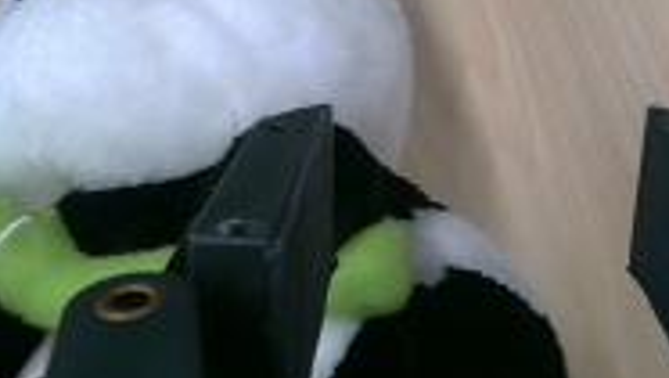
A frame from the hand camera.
[request] Report the depth difference of the point at (526, 55) with respect to the point at (339, 329). Use metres.
[reply] 0.120
[request] Depth to the point at (303, 153), please. Use metres.
[reply] 0.090
[request] depth of the point at (426, 325)
Use metres.
[reply] 0.167
[request] Judging from the image, how far is the point at (318, 174) from the point at (339, 329)? Use metres.
[reply] 0.079
[request] Report the point-to-point distance between the point at (426, 325) and the point at (523, 185). Use metres.
[reply] 0.113
[request] What depth does the camera see the point at (523, 185) at? Use metres.
[reply] 0.266
